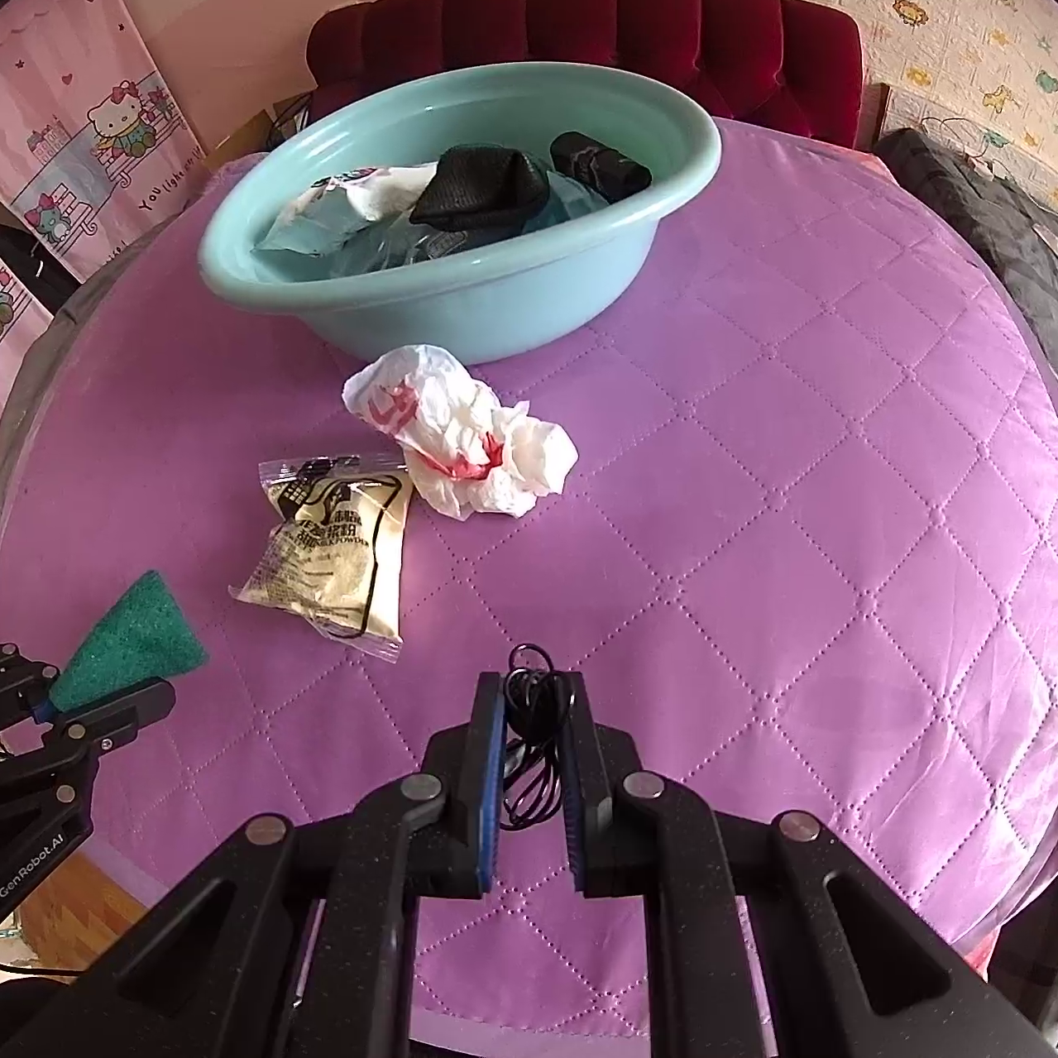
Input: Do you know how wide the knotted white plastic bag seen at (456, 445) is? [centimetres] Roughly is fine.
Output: 5
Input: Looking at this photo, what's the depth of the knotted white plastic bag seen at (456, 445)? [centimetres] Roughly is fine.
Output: 18
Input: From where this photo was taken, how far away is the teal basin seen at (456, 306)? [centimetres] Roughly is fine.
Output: 18
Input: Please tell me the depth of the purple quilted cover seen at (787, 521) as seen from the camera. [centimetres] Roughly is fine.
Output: 19
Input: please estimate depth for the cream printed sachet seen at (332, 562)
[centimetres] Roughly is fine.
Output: 19
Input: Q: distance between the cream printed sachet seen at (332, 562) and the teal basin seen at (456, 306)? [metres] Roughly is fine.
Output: 0.11
